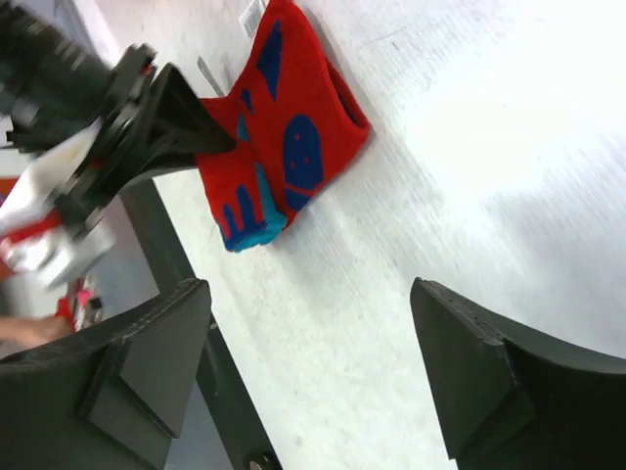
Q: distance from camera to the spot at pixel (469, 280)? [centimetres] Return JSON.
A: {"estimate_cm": 21.3}
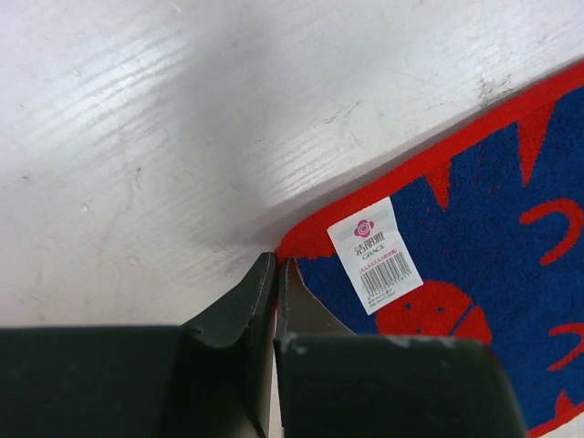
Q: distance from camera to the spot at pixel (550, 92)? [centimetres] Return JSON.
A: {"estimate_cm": 14.8}
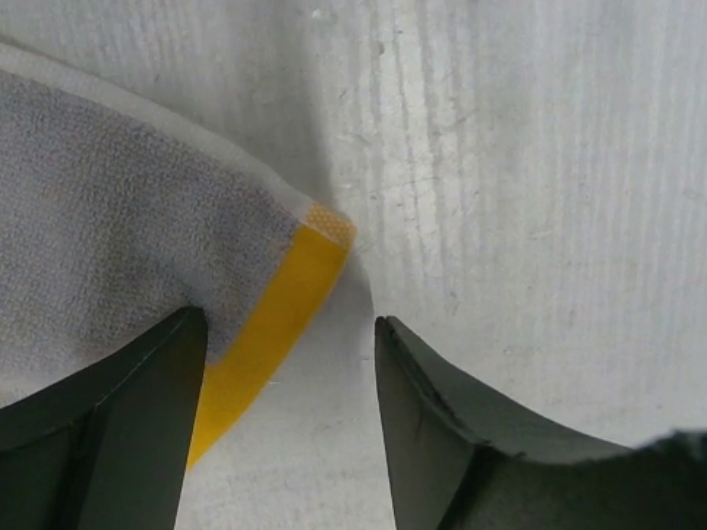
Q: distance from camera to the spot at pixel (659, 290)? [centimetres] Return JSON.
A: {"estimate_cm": 17.4}
